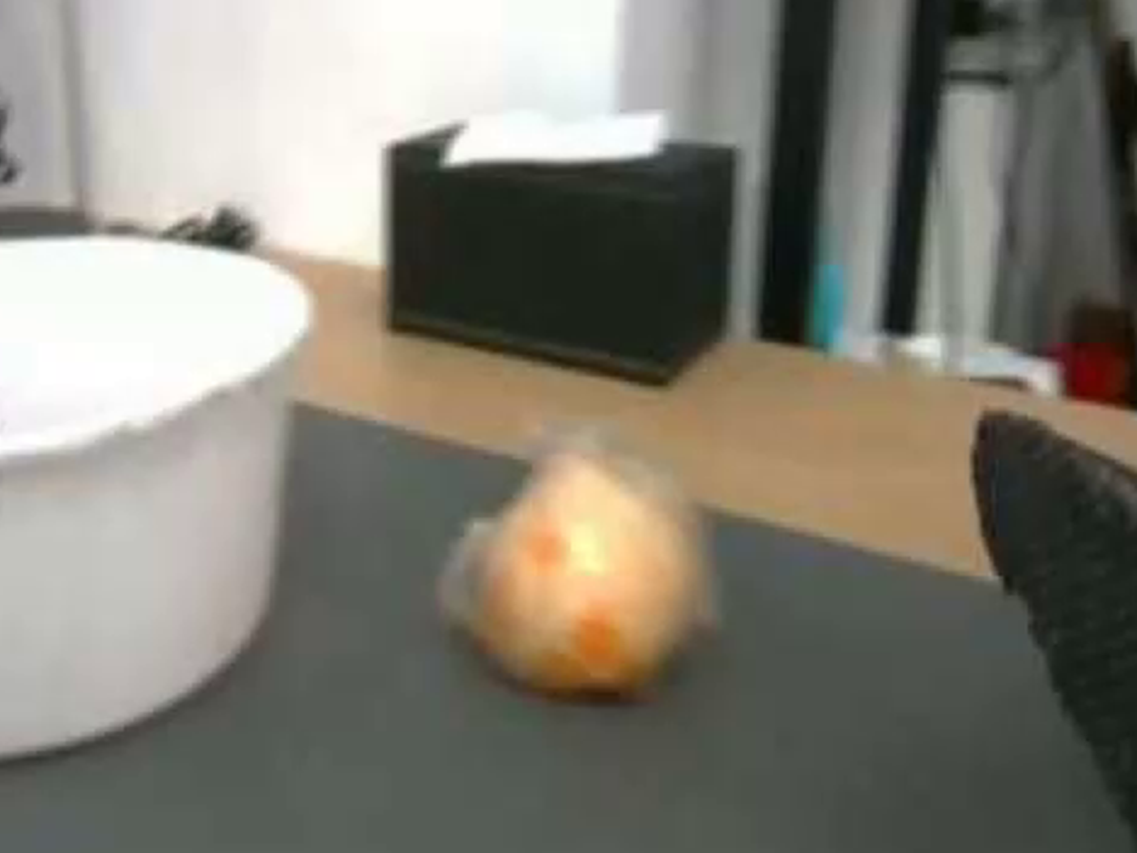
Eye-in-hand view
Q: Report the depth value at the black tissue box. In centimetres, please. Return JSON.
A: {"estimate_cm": 70.4}
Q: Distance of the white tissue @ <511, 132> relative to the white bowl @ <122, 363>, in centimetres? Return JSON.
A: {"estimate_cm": 30.5}
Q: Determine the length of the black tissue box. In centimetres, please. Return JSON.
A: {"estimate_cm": 21.4}
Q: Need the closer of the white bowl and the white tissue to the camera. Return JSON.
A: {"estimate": "white bowl"}
